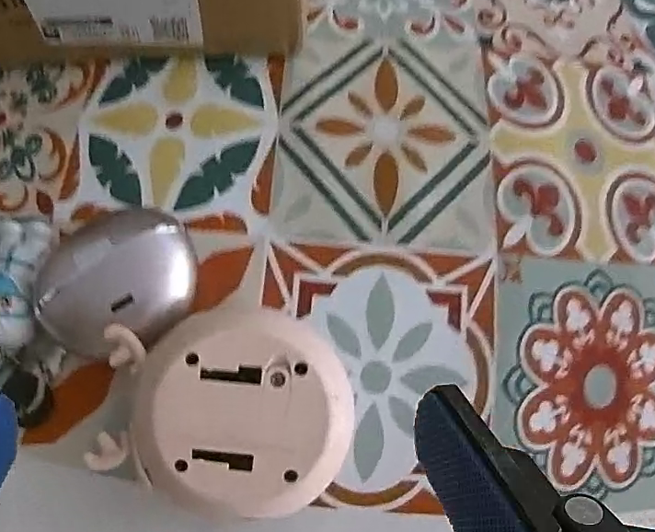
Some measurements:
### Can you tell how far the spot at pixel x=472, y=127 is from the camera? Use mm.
Roughly 237 millimeters.

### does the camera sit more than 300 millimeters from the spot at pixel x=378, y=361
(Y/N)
N

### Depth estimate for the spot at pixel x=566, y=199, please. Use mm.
227 millimeters or so.

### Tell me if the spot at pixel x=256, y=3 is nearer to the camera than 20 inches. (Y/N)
Y

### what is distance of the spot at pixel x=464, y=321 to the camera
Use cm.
Roughly 21.2 centimeters.

